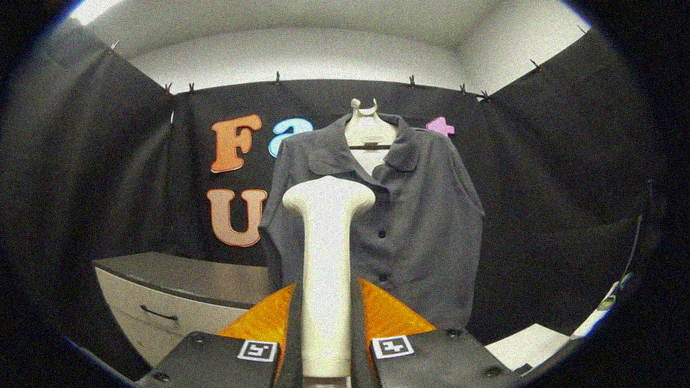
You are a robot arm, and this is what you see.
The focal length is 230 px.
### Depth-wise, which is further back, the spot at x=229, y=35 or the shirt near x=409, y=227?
spot at x=229, y=35

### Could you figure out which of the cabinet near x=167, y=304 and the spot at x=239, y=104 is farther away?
spot at x=239, y=104

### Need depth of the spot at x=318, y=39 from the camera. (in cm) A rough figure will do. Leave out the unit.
175

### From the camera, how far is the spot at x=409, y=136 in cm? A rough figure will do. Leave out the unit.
46

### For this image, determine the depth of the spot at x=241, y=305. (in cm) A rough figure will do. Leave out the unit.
36

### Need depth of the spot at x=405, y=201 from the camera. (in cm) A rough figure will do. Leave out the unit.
43

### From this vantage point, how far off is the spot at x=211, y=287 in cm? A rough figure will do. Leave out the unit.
40

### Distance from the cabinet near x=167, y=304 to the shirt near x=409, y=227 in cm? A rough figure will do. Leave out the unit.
56

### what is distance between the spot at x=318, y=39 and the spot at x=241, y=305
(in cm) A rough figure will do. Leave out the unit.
246

